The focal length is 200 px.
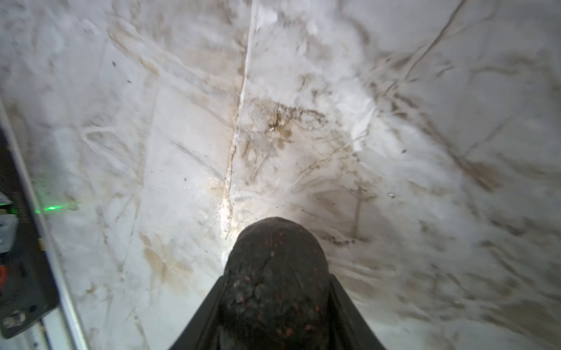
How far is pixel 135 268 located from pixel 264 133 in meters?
0.156

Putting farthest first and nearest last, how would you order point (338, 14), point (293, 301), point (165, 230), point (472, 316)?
point (165, 230) > point (338, 14) > point (472, 316) > point (293, 301)

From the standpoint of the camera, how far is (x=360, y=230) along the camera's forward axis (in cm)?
13.1

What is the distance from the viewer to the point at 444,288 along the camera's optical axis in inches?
4.68

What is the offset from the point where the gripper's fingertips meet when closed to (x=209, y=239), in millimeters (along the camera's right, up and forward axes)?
(-52, 1, 61)

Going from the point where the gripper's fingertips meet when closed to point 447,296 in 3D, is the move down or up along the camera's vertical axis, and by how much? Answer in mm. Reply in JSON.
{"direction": "down", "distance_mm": 20}

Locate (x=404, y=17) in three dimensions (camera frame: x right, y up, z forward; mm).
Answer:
(85, 97, 130)

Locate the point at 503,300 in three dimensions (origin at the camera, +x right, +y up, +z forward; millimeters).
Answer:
(130, -69, 112)

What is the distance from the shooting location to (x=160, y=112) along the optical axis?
0.561 ft

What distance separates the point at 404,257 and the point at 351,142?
7.7 cm

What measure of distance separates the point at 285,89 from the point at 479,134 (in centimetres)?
12.5

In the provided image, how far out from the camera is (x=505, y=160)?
0.115 metres

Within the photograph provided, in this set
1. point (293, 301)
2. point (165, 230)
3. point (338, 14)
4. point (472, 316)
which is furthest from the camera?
point (165, 230)

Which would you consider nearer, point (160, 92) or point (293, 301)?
point (293, 301)

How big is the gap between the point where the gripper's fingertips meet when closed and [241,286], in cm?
3.1

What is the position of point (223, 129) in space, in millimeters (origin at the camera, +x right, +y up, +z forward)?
(-43, 33, 157)

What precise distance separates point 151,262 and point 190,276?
0.127ft

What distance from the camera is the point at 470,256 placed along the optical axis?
0.116 meters

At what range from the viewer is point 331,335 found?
62 mm

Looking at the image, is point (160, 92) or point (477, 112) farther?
point (160, 92)

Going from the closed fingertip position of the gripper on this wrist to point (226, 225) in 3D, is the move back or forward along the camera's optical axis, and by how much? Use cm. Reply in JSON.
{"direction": "forward", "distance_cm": 5.8}

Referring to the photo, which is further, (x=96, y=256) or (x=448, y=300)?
(x=96, y=256)

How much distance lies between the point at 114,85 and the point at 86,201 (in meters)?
0.106

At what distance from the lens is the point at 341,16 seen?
0.140 m

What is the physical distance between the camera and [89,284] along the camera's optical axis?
0.592 feet

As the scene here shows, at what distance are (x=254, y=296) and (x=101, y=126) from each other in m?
0.214

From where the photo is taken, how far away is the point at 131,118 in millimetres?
178
